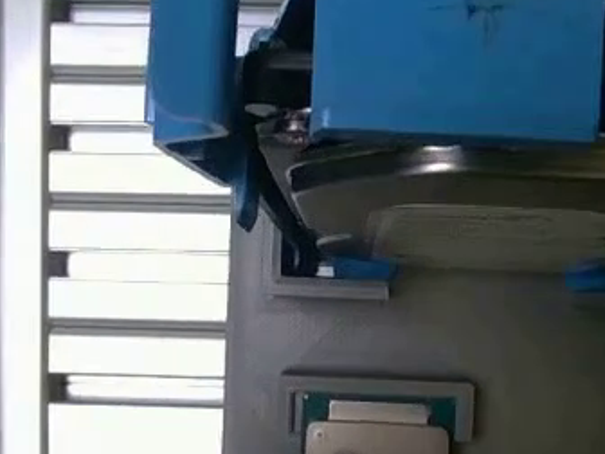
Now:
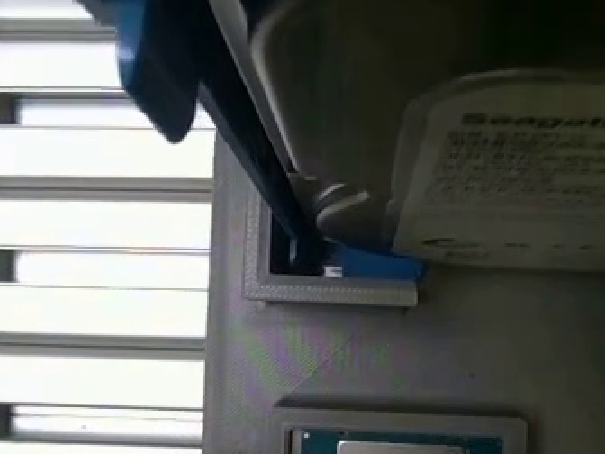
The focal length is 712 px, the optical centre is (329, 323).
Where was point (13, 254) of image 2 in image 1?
[68, 255]
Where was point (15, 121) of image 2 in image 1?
[69, 147]
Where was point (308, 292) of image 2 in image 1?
[307, 290]
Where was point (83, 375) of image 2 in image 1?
[128, 351]
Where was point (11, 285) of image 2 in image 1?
[69, 280]
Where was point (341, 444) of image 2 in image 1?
[332, 403]
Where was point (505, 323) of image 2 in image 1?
[458, 310]
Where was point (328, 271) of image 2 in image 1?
[322, 269]
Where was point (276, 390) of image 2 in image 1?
[281, 362]
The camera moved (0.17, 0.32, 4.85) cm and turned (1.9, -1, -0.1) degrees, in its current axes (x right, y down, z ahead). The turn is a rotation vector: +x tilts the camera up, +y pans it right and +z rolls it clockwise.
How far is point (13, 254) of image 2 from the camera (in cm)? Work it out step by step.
In image 1: (68, 255)
Lens distortion: small
Corrected for the turn = (68, 255) rotated by (-1.9, 1, 0.1) degrees = (83, 279)
Shift in x = 83 - 13 = 70 px
Pixels from centre = 83 - 329 = -246 px
Depth = (focal length * move right - pixels from centre * move ahead) / shift = (712 * 0.17 - (-246) * 4.85) / 70 = (121.04 - (-1193.1)) / 70 = 1314.14 / 70 = 18.8 cm
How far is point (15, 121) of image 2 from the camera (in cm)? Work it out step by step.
In image 1: (69, 147)
Lens distortion: small
Corrected for the turn = (69, 147) rotated by (-1.9, 1, 0.1) degrees = (85, 172)
Shift in x = 85 - 15 = 70 px
Pixels from centre = 85 - 329 = -244 px
Depth = (focal length * move right - pixels from centre * move ahead) / shift = (712 * 0.17 - (-244) * 4.85) / 70 = (121.04 - (-1183.4)) / 70 = 1304.44 / 70 = 18.6 cm
